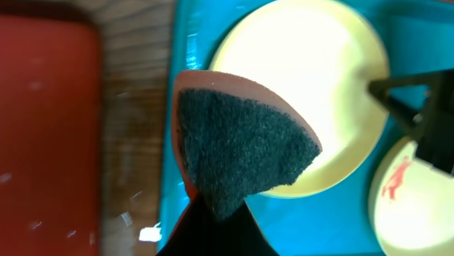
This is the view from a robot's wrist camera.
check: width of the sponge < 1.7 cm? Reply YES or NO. NO.
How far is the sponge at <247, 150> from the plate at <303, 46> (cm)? 19.7 cm.
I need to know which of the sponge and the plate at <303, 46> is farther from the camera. The plate.
